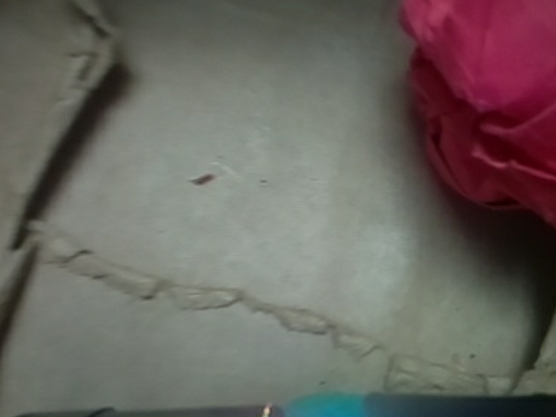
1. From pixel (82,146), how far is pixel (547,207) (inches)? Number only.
3.4
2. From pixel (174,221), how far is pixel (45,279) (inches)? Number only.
1.1
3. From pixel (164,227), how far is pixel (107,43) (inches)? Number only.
1.4
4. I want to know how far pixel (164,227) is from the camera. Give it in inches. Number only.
3.9
